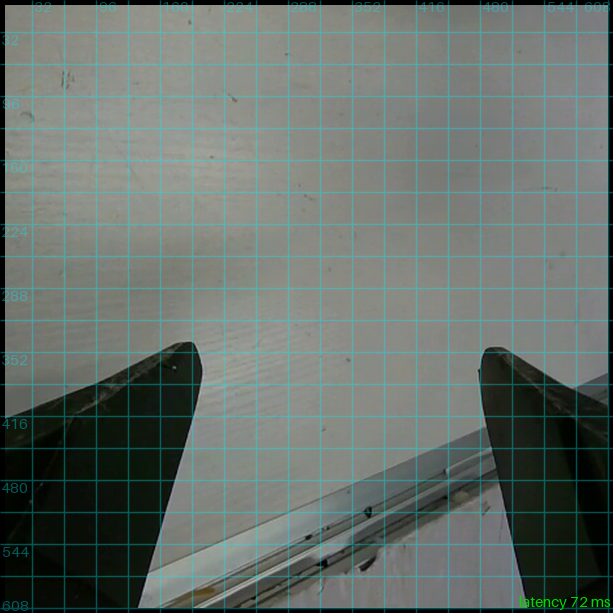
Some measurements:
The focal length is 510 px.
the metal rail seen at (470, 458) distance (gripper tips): 9.1 in
